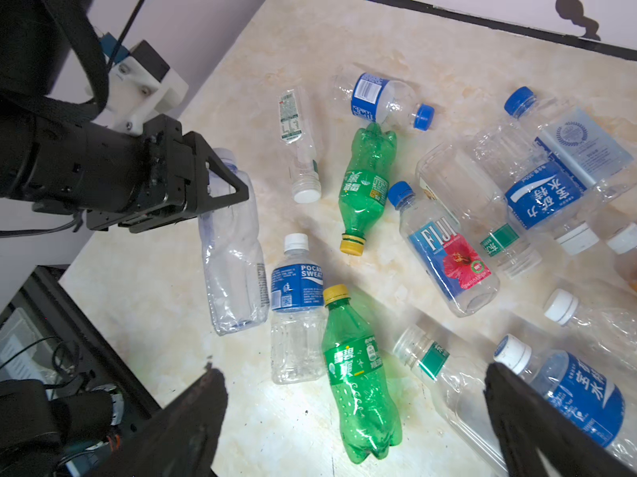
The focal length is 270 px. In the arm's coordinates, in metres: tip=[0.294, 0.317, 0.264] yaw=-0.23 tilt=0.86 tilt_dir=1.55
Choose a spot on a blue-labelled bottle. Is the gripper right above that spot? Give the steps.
Blue-labelled bottle: pixel (465, 280)
Spot straight below the gripper: (399, 350)
Offset right in the picture ≈ 0.075 m
Offset up in the picture ≈ 0.064 m
Picture right, in the arm's axes = (cos(yaw), sin(yaw)) = (cos(-0.23), sin(-0.23)) = (0.974, -0.228)
Picture up, in the arm's axes = (-sin(yaw), cos(yaw)) = (0.228, 0.974)
Move = offset right × picture right + offset up × picture up = 0.075 × (0.974, -0.228) + 0.064 × (0.228, 0.974) = (0.088, 0.045) m
Target = tip + move = (0.294, 0.317) + (0.088, 0.045) = (0.382, 0.362) m
Length of the move = √(0.088² + 0.045²) = 0.099 m
Lined up (within 0.02 m)? 0.099 ≥ 0.02, so no
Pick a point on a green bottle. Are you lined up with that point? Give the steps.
Green bottle: pixel (370, 419)
Spot straight below the gripper: (399, 350)
Offset right in the picture ≈ -0.030 m
Offset up in the picture ≈ -0.056 m
Picture right, in the arm's axes = (cos(yaw), sin(yaw)) = (cos(-0.23), sin(-0.23)) = (0.974, -0.228)
Picture up, in the arm's axes = (-sin(yaw), cos(yaw)) = (0.228, 0.974)
Move = offset right × picture right + offset up × picture up = -0.030 × (0.974, -0.228) + (-0.056) × (0.228, 0.974) = (-0.042, -0.048) m
Target = tip + move = (0.294, 0.317) + (-0.042, -0.048) = (0.252, 0.269) m
Length of the move = √((-0.042)² + (-0.048)²) = 0.064 m
Lined up (within 0.02 m)? 0.064 ≥ 0.02, so no
